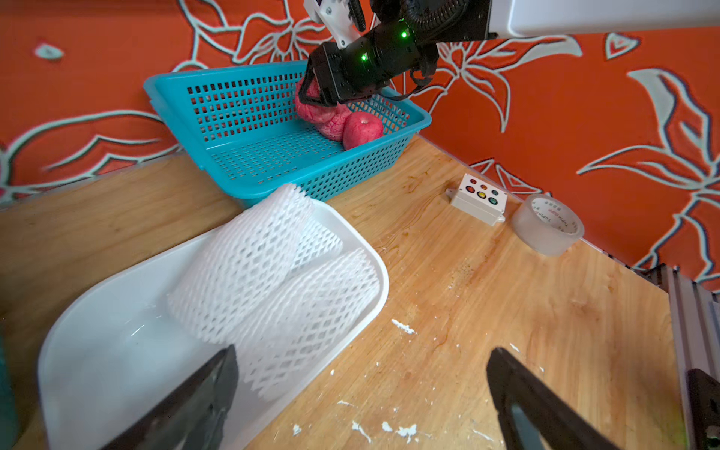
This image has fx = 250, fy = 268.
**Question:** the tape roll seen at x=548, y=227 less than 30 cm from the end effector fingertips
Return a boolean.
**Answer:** false

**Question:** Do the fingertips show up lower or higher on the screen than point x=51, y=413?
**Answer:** higher

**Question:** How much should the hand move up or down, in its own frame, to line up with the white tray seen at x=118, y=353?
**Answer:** 10.6 cm down

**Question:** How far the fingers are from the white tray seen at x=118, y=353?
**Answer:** approx. 24.9 cm

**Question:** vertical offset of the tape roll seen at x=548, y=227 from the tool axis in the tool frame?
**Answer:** 10.4 cm down

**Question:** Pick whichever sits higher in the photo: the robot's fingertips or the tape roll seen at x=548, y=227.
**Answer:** the tape roll seen at x=548, y=227

